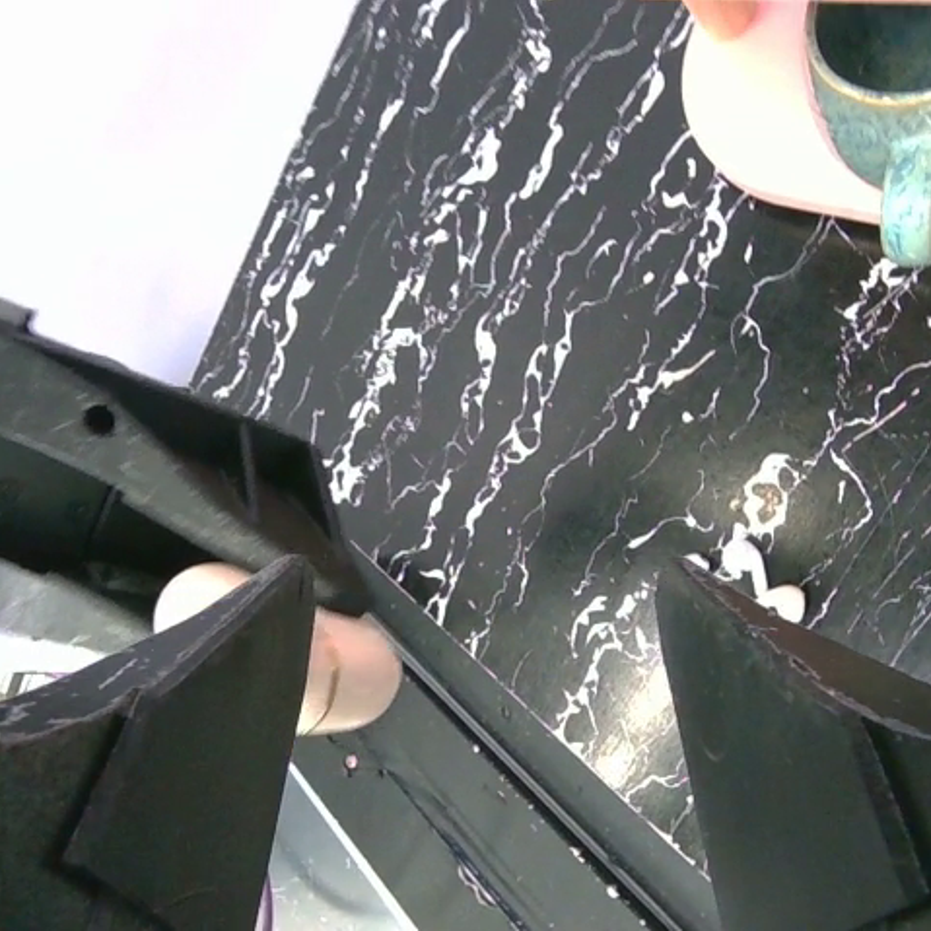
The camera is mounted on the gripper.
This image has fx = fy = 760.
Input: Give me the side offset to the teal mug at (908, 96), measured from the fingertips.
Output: right by 15.2 cm
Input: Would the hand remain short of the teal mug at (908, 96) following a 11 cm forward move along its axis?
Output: yes
